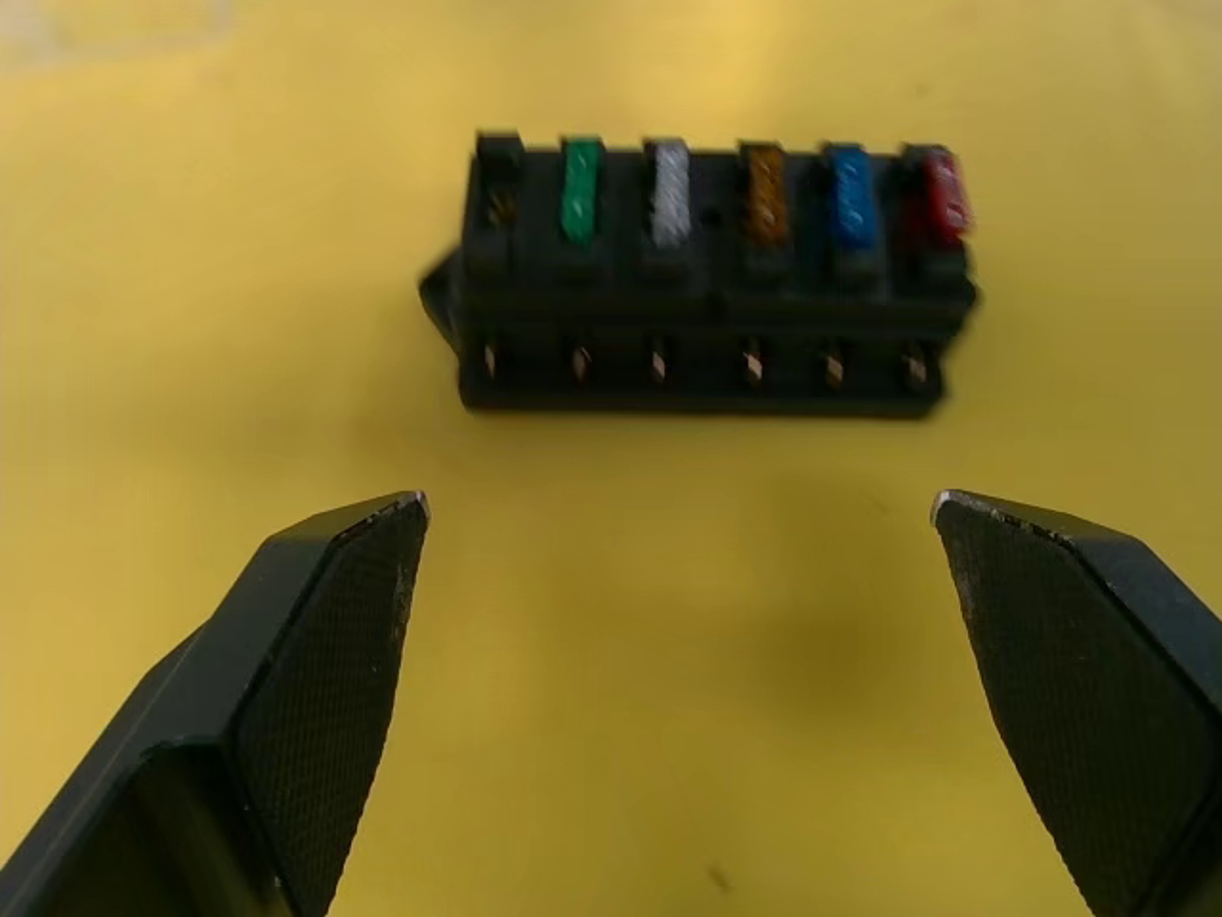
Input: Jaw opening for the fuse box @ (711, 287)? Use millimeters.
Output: 48 mm
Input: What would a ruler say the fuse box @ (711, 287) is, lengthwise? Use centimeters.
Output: 10.1 cm
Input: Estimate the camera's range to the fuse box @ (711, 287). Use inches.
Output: 5.0 in
